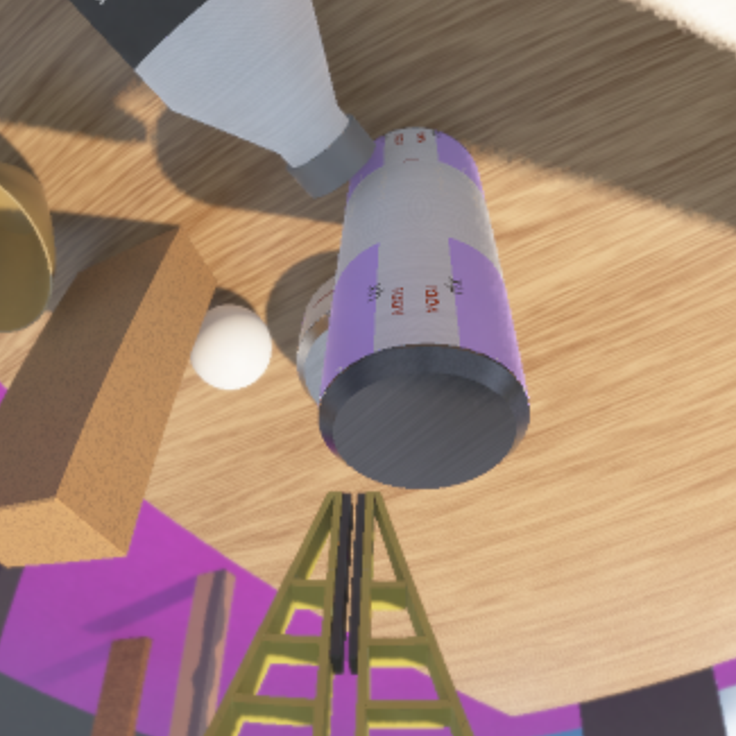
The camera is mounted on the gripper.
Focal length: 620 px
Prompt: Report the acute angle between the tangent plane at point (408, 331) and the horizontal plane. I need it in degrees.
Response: Approximately 90°

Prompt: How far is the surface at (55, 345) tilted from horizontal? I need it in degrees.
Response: Approximately 90°

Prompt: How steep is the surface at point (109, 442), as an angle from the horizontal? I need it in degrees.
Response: Approximately 90°

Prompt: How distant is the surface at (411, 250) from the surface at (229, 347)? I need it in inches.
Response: Approximately 5 in

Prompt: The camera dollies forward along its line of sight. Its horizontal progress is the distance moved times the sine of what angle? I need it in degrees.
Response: Approximately 44°

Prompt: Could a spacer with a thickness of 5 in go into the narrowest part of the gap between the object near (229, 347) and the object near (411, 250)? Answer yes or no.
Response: No

